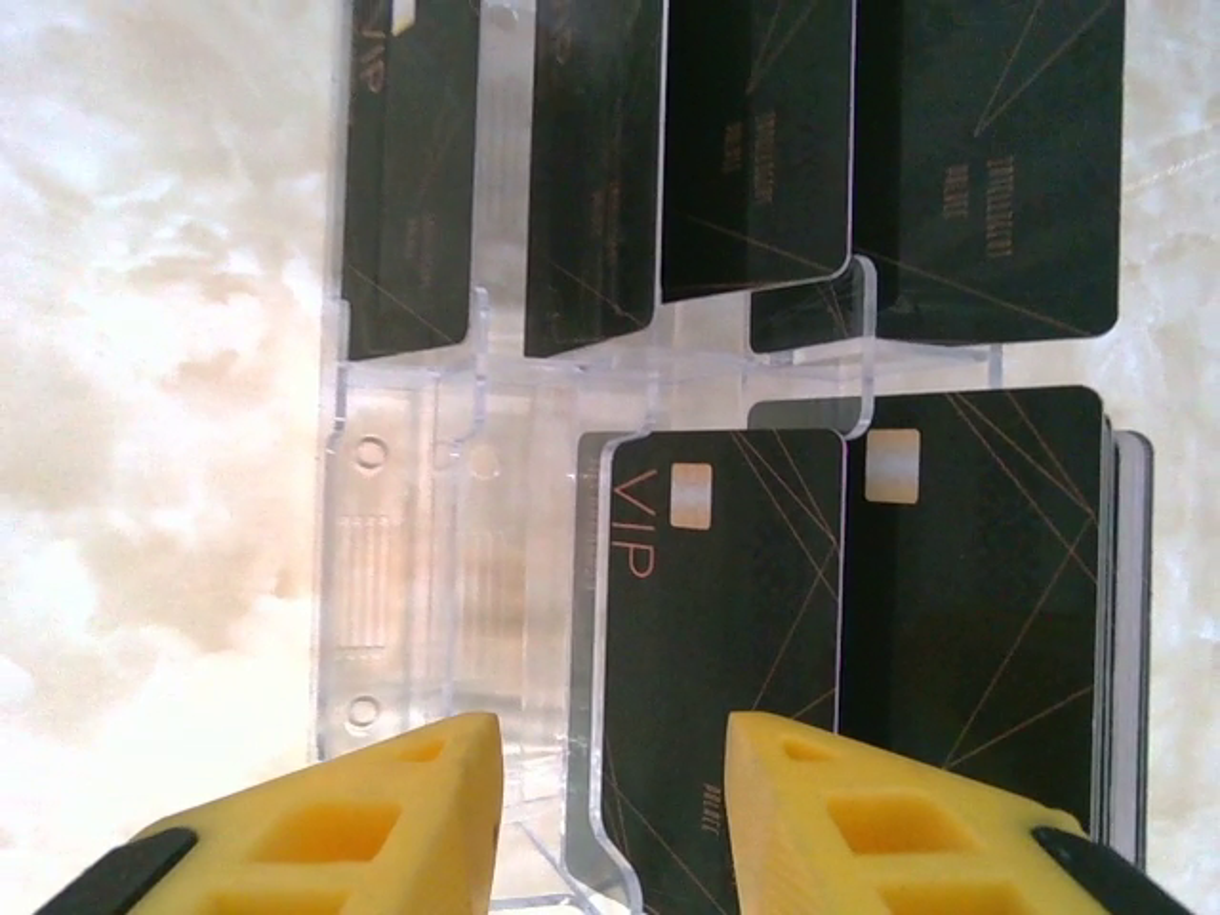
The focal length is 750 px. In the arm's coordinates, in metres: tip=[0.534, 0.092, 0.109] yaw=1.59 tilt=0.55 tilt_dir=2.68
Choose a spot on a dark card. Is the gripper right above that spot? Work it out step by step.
Dark card: pixel (595, 166)
Where the gripper would land: (506, 622)
Offset right in the picture ~ 0.009 m
Offset up in the picture ~ 0.091 m
Picture right, in the arm's axes = (cos(yaw), sin(yaw)) = (cos(1.59), sin(1.59)) = (-0.019, 1.000)
Picture up, in the arm's axes = (-sin(yaw), cos(yaw)) = (-1.000, -0.019)
Move = offset right * picture right + offset up * picture up = 0.009 * (-0.019, 1.000) + 0.091 * (-1.000, -0.019) = (-0.091, 0.007) m
New position = tip + move = (0.534, 0.092) + (-0.091, 0.007) = (0.443, 0.099) m
Length of the move = sqrt((-0.091)**2 + 0.007**2) = 0.091 m
Lined up (within 0.02 m)? 0.091 >= 0.02, so no
